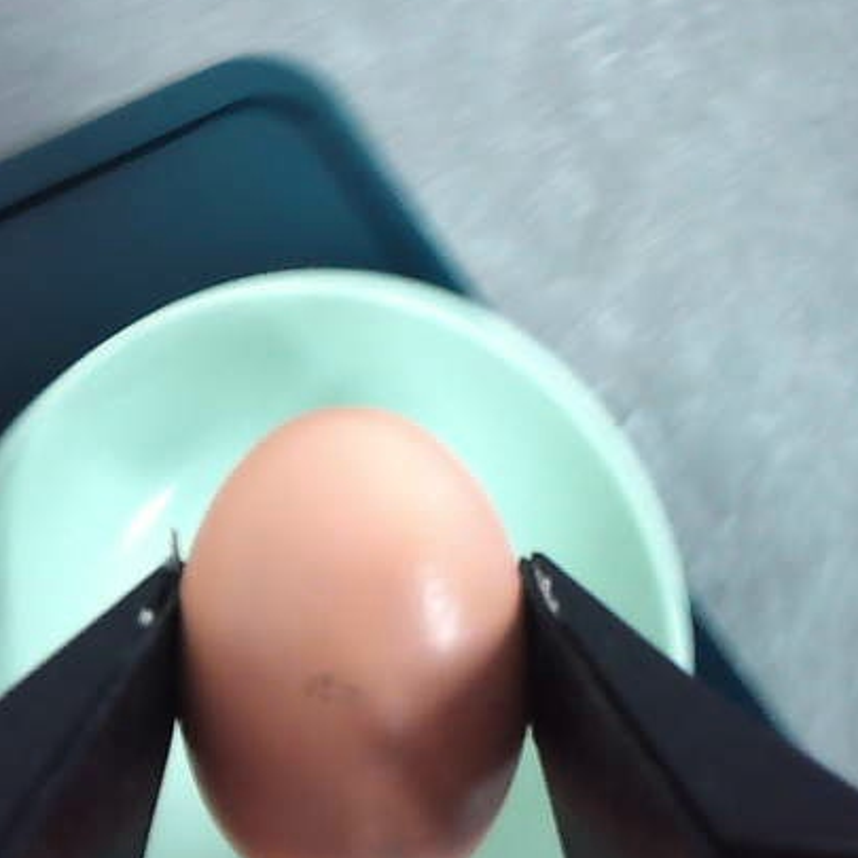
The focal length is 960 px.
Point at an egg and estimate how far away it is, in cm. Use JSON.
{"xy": [356, 712], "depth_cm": 9.5}
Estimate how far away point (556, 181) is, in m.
0.286
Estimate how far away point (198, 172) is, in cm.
26.0
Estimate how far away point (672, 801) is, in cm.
7.7
